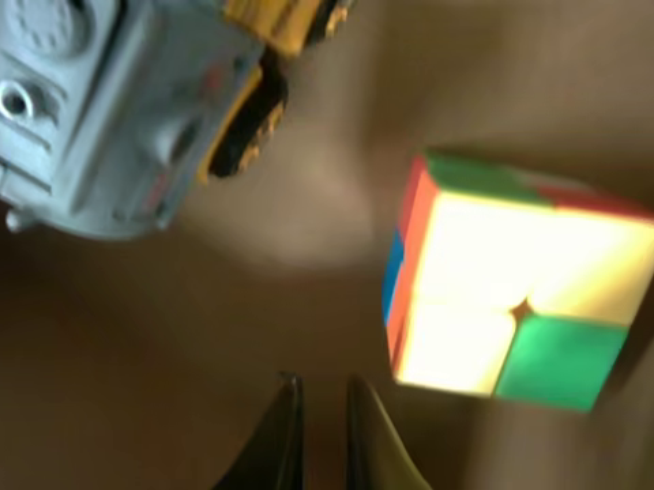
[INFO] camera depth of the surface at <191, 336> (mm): 170
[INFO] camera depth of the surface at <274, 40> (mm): 94
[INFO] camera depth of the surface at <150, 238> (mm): 157
